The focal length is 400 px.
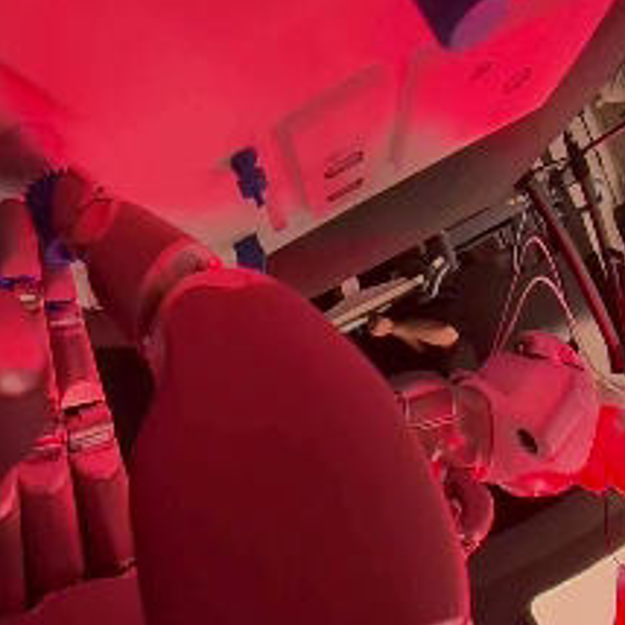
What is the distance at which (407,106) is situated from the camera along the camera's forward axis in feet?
0.677

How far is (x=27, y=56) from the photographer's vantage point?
7.0 cm

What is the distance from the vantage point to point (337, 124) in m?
0.182

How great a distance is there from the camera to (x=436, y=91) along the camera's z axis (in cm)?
20.7

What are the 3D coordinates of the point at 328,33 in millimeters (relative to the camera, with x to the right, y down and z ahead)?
(11, -76, 129)

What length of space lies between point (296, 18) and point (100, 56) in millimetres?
61

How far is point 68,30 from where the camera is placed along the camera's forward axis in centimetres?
7.2

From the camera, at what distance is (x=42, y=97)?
0.277 ft

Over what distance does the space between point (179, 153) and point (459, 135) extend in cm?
22.1

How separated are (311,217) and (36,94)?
231mm

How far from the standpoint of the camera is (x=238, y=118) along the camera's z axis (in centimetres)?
14.8

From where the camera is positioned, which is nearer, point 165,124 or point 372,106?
point 165,124

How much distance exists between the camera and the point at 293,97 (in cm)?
15.5

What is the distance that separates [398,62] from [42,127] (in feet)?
0.472

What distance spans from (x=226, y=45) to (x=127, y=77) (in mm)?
31

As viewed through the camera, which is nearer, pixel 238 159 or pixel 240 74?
pixel 240 74

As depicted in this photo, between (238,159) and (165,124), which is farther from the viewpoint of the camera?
(238,159)

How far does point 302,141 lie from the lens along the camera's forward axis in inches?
7.08

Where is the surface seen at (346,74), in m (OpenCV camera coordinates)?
(0.018, -0.077, 0.157)

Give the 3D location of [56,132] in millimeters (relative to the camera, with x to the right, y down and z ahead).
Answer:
(-75, -47, 99)
